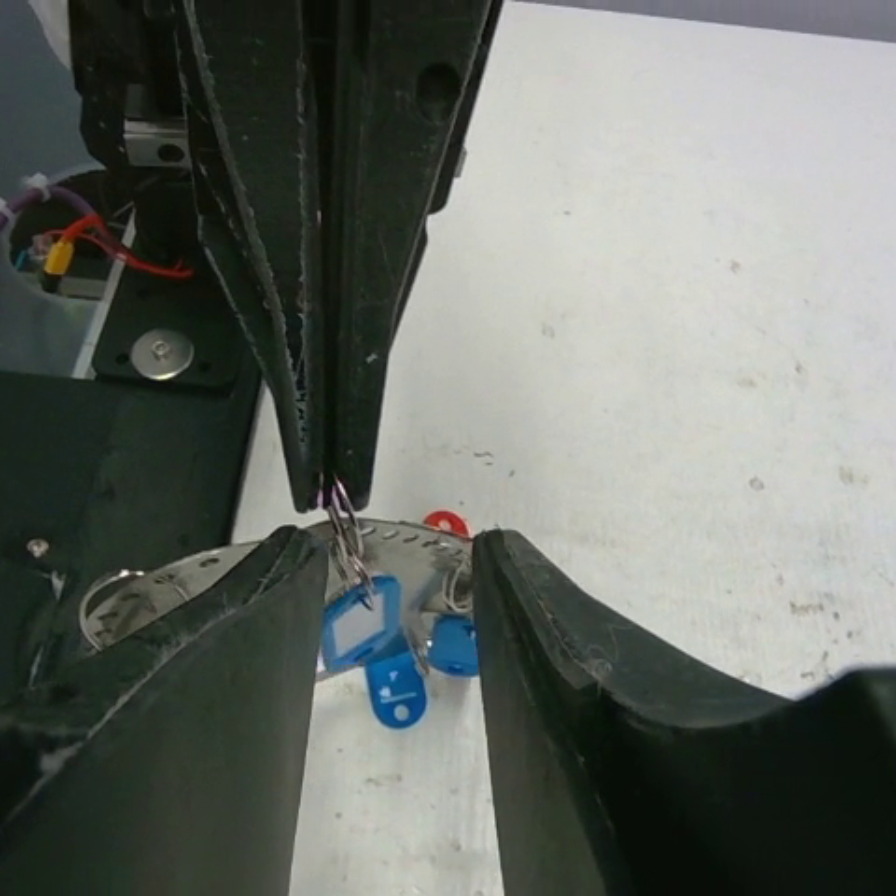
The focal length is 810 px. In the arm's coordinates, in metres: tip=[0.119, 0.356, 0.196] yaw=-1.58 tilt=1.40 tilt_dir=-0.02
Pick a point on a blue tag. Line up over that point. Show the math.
Blue tag: pixel (398, 699)
Where the gripper would land: (378, 745)
Offset right in the picture ≈ 0.007 m
Offset up in the picture ≈ 0.016 m
Picture right, in the arm's axes = (cos(yaw), sin(yaw)) = (cos(-1.58), sin(-1.58)) = (-0.009, -1.000)
Picture up, in the arm's axes = (-sin(yaw), cos(yaw)) = (1.000, -0.009)
Move = offset right * picture right + offset up * picture up = 0.007 * (-0.009, -1.000) + 0.016 * (1.000, -0.009) = (0.016, -0.007) m
Target = tip + move = (0.119, 0.356) + (0.016, -0.007) = (0.135, 0.349) m
Length of the move = sqrt(0.016^2 + (-0.007)^2) = 0.017 m
Already lined up (within 0.02 m)? 0.017 < 0.02, so yes
